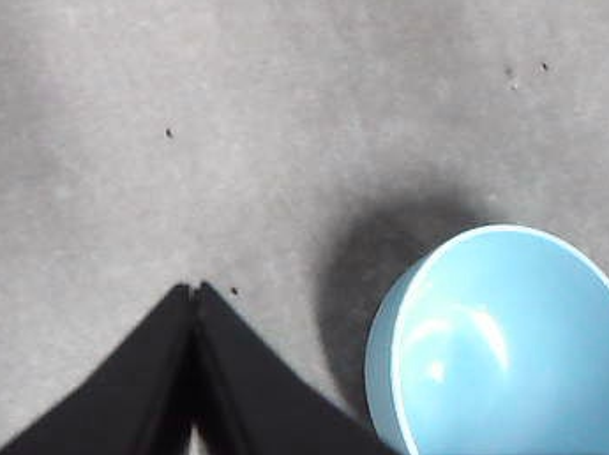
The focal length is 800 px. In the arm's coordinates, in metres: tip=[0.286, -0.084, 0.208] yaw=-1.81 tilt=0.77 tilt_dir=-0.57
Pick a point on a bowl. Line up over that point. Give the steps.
Bowl: at (512, 348)
Going straight down, the gripper lands at: (39, 406)
Gap right in the picture: about 0.211 m
Gap up in the picture: about 0.027 m
Picture right, in the arm's axes = (cos(yaw), sin(yaw)) = (cos(-1.81), sin(-1.81)) = (-0.237, -0.972)
Picture up, in the arm's axes = (-sin(yaw), cos(yaw)) = (0.972, -0.237)
Move = gap right * picture right + gap up * picture up = 0.211 * (-0.237, -0.972) + 0.027 * (0.972, -0.237) = (-0.024, -0.211) m
Target = tip + move = (0.286, -0.084) + (-0.024, -0.211) = (0.262, -0.295) m
Length of the move = sqrt((-0.024)^2 + (-0.211)^2) = 0.212 m
Lined up to begin with (within 0.02 m)? 0.212 >= 0.02, so no
